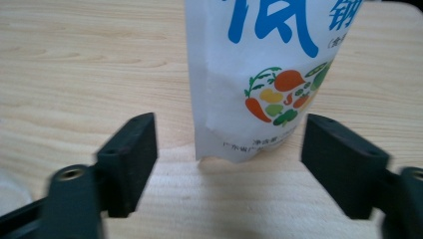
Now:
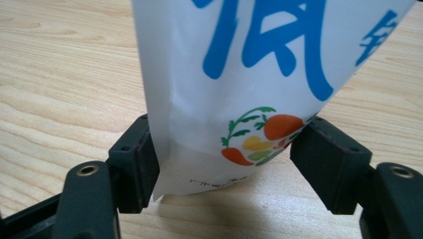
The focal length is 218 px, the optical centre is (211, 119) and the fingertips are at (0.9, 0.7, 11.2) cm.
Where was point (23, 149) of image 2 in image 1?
[49, 157]
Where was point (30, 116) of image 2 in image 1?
[50, 129]
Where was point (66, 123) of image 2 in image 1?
[83, 132]
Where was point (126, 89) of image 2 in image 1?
[131, 98]
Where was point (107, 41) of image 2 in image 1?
[108, 59]
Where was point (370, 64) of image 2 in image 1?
[341, 58]
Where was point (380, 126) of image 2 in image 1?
[353, 109]
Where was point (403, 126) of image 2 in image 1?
[372, 107]
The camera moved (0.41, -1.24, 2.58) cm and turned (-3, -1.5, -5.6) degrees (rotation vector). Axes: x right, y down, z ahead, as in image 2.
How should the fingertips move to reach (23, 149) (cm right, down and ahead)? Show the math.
Match in image 1: (49, 157)
Lens distortion: small
With the camera's turn undone = (49, 157) rotated by (3, 1.5, 5.6) degrees = (56, 129)
Shift in x = 56 - 23 = 33 px
Pixels from centre = 56 - 211 = -155 px
Depth = (focal length * move right - pixels from centre * move ahead) / shift = (218 * 0.41 - (-155) * 2.58) / 33 = (89.38 - (-399.9)) / 33 = 489.28 / 33 = 14.8 cm
Right of the camera ≈ -12.9 cm
Down from the camera ≈ 2.1 cm
From the fingertips = (right, down, depth) - fingertips = (-12.9, 2.1, 14.8) - (0.9, 0.7, 11.2) = (-13.8, 1.4, 3.6) cm
Would closing now pinch that exact spot? no
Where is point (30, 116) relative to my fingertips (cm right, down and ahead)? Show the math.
Match in image 1: (50, 129)
Lens distortion: small
With the camera's turn undone = (50, 129) rotated by (3, 1.5, 5.6) degrees = (59, 102)
Shift in x = 59 - 30 = 29 px
Pixels from centre = 59 - 211 = -152 px
Depth = (focal length * move right - pixels from centre * move ahead) / shift = (218 * 0.41 - (-152) * 2.58) / 29 = (89.38 - (-392.16)) / 29 = 481.54 / 29 = 16.6 cm
Right of the camera = (x - centre x) * depth / focal length = (30 - 211) * 16.6 / 218 = -13.8 cm
Down from the camera = (y - centre y) * depth / focal length = (116 - 119) * 16.6 / 218 = -0.2 cm
From the fingertips = (right, down, depth) - fingertips = (-13.8, -0.2, 16.6) - (0.9, 0.7, 11.2) = (-14.7, -0.9, 5.4) cm
Would closing now pinch that exact spot? no
